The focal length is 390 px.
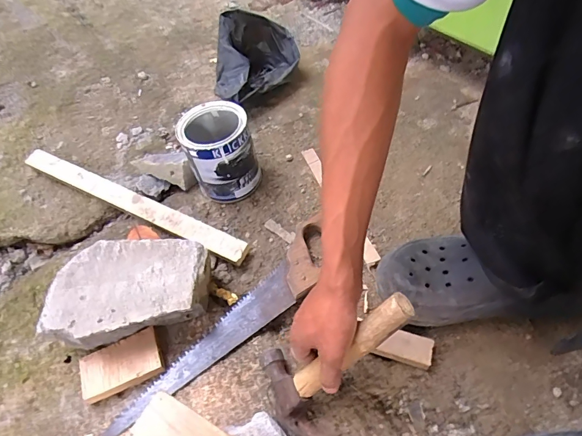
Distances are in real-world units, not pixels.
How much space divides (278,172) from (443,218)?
0.953 feet

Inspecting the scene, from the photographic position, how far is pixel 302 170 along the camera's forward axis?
2.318ft

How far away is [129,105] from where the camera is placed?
837 mm

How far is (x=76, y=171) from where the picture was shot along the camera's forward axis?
2.325 ft

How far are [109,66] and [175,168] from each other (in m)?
0.424

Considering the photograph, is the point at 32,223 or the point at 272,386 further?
the point at 32,223

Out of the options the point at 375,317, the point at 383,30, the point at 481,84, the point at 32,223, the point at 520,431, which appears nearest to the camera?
the point at 383,30

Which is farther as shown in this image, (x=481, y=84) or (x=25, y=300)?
(x=481, y=84)

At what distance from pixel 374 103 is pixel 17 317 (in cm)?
58.0

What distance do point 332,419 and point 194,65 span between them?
2.586 ft

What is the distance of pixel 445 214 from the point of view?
63.7 centimetres

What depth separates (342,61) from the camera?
1.131 ft

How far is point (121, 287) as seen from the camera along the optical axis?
50.8cm

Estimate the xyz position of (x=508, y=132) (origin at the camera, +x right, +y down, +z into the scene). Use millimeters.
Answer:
(182, -72, 328)

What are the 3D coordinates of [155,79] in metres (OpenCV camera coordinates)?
(-0.305, -0.313, 0.884)

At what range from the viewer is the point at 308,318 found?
407mm

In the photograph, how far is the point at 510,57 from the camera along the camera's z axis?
0.947 ft

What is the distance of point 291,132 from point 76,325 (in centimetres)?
49.0

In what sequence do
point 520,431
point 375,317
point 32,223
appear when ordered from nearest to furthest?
point 375,317 → point 520,431 → point 32,223

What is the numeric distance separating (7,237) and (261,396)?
51.9cm

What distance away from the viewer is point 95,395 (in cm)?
49.4

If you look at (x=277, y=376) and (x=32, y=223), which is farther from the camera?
(x=32, y=223)

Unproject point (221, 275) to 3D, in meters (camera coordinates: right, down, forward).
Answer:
(-0.109, 0.089, 0.614)
